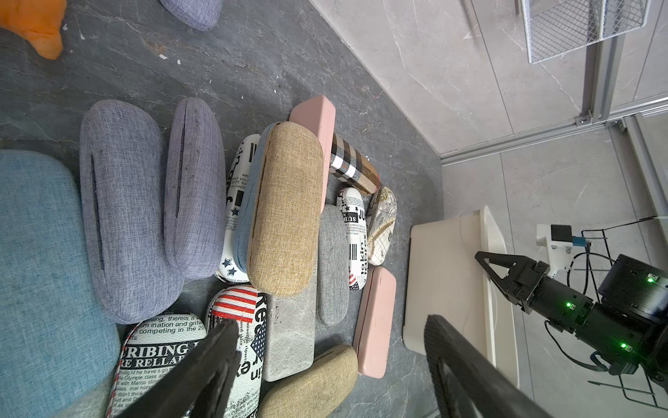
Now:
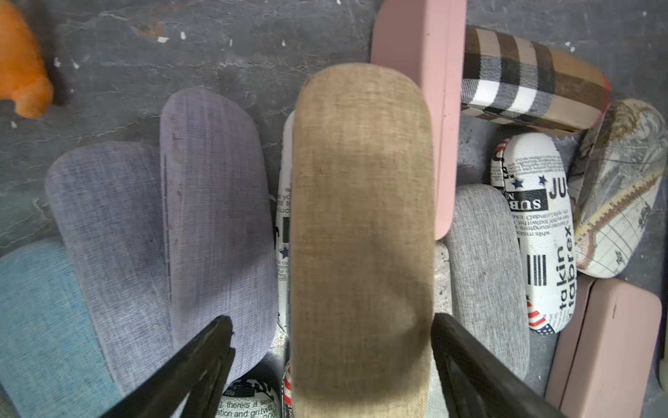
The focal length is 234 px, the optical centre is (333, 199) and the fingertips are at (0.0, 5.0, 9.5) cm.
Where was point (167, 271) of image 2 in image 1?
[170, 196]
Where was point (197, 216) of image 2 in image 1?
[205, 167]
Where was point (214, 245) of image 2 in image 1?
[210, 186]
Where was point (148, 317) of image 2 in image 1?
[148, 223]
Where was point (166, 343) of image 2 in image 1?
[154, 246]
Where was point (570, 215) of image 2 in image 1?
[365, 229]
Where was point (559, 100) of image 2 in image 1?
[363, 176]
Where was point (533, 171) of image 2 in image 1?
[353, 203]
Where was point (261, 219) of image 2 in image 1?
[224, 187]
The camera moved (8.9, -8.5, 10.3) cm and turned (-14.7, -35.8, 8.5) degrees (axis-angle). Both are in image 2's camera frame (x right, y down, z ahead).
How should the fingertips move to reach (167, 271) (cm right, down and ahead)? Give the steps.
Same point in image 1: (170, 196)
Lens distortion: small
Without the rotation = (170, 196) rotated by (14.7, 35.8, -8.5) degrees = (332, 150)
Shift in x = 332 - 167 = 165 px
Pixels from centre = 332 - 333 = -1 px
Depth = (focal length * move right - pixels from centre * move ahead) / shift = (234 * 8.9 - (-1) * 10.3) / 165 = (2082.6 - (-10.3)) / 165 = 2092.9 / 165 = 12.7 cm
Right of the camera ≈ -9.0 cm
Down from the camera ≈ 3.6 cm
Offset = (right, down, depth) - fingertips = (-9.0, 3.6, 12.7) - (0.0, 5.0, 9.5) = (-9.0, -1.4, 3.2) cm
Between the fingers? no
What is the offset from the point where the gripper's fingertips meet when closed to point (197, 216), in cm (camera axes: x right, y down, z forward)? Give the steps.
Same point in image 1: (205, 167)
Lens distortion: small
Without the rotation = (205, 167) rotated by (14.7, 35.8, -8.5) degrees = (353, 117)
Shift in x = 353 - 197 = 156 px
Pixels from centre = 353 - 333 = 20 px
Depth = (focal length * move right - pixels from centre * move ahead) / shift = (234 * 8.9 - 20 * 10.3) / 156 = (2082.6 - 206) / 156 = 1876.6 / 156 = 12.0 cm
Right of the camera = (x - centre x) * depth / focal length = (197 - 333) * 12.0 / 234 = -7.0 cm
Down from the camera = (y - centre y) * depth / focal length = (216 - 199) * 12.0 / 234 = 0.9 cm
Offset = (right, down, depth) - fingertips = (-7.0, 0.9, 12.0) - (0.0, 5.0, 9.5) = (-7.0, -4.1, 2.5) cm
Between the fingers? no
